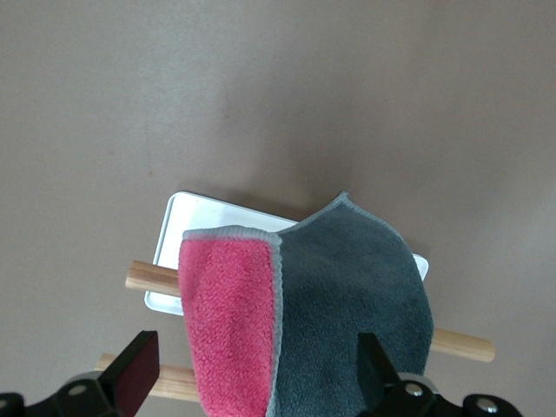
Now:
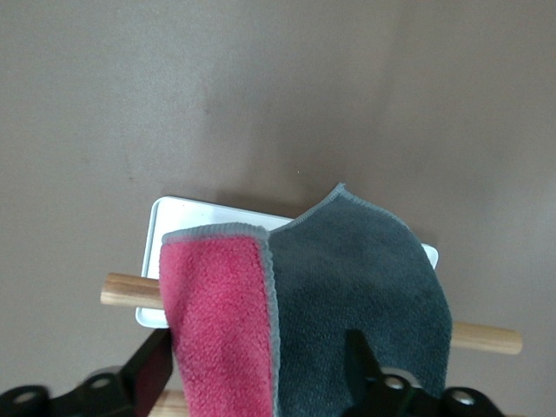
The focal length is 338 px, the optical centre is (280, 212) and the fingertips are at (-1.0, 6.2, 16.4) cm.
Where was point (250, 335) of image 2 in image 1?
[256, 325]
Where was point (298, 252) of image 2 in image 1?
[301, 254]
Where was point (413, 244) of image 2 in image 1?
[405, 255]
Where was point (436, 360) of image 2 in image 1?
[416, 361]
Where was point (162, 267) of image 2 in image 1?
[181, 259]
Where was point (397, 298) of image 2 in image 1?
[386, 303]
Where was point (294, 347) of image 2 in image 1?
[292, 339]
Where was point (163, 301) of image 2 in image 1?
[181, 290]
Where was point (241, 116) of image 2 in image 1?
[258, 123]
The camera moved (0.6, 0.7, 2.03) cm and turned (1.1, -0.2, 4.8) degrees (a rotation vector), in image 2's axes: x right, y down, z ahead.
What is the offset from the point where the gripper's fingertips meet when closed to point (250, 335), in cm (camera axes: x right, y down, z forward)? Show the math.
Match in image 1: (256, 325)
Lens distortion: small
Without the rotation = (256, 325) rotated by (-1.1, 0.2, -4.8) degrees = (267, 334)
Parallax in x = 267 - 250 = 17 px
Pixels from centre = 267 - 280 = -13 px
Depth = (focal length · move right - pixels from centre · move ahead) / parallax = (338 · 0.6 - (-13) · 2.03) / 17 = (202.8 - (-26.39)) / 17 = 229.19 / 17 = 13.5 cm
Right of the camera = (x - centre x) · depth / focal length = (250 - 280) · 13.5 / 338 = -1.2 cm
Down from the camera = (y - centre y) · depth / focal length = (335 - 212) · 13.5 / 338 = 4.9 cm
Offset = (right, down, depth) - fingertips = (-1.2, 4.9, 13.5) - (-1.0, 6.2, 16.4) = (-0.2, -1.3, -2.9) cm
Between the fingers? maybe
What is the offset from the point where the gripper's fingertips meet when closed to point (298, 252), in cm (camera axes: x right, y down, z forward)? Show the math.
Match in image 1: (301, 254)
Lens distortion: small
Without the rotation = (301, 254) rotated by (-1.1, 0.2, -4.8) degrees = (306, 259)
Parallax in x = 306 - 298 = 8 px, too small to triangulate
Estimated depth ≈ 19.3 cm
Right of the camera = (x - centre x) · depth / focal length = (298 - 280) · 19.3 / 338 = 1.0 cm
Down from the camera = (y - centre y) · depth / focal length = (252 - 212) · 19.3 / 338 = 2.3 cm
Offset = (right, down, depth) - fingertips = (1.0, 2.3, 19.3) - (-1.0, 6.2, 16.4) = (2.0, -3.9, 2.9) cm
Between the fingers? no
